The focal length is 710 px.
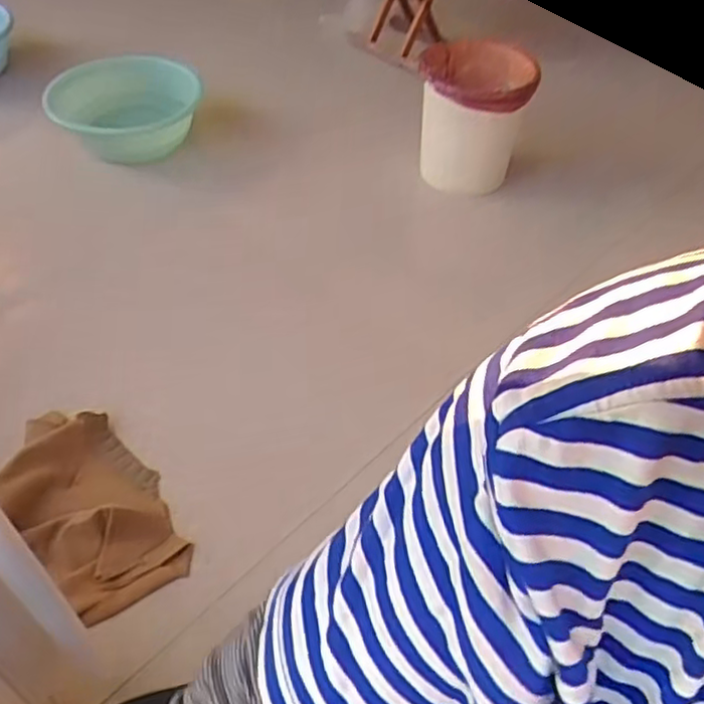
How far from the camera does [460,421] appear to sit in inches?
10.59

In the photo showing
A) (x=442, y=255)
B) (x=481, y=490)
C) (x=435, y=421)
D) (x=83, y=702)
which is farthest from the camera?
(x=442, y=255)

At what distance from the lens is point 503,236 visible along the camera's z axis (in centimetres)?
179.8

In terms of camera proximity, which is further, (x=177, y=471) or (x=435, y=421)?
(x=177, y=471)

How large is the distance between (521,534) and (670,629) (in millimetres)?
60

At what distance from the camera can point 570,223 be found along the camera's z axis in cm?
183.9

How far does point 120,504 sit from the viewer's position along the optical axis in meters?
1.09

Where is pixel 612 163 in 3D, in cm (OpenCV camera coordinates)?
(65.7, -47.5, 177.5)

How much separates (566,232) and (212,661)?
5.545 ft

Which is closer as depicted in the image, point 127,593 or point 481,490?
point 481,490

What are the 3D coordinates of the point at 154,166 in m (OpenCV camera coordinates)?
(-0.520, -0.488, 1.854)

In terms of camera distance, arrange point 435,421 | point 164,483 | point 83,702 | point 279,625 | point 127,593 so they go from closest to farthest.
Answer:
point 435,421, point 279,625, point 83,702, point 127,593, point 164,483

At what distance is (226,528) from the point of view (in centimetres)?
109.5

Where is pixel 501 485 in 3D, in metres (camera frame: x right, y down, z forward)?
(0.048, 0.043, 0.226)

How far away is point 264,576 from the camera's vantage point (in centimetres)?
105.3

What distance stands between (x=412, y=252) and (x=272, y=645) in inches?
57.78

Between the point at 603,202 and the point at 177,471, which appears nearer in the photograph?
the point at 177,471

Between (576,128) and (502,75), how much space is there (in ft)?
0.88

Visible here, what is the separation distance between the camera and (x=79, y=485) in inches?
43.13

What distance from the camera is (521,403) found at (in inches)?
9.20

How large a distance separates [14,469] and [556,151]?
1.36 metres

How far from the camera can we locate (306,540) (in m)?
1.10

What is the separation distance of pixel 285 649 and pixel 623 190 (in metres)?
1.75
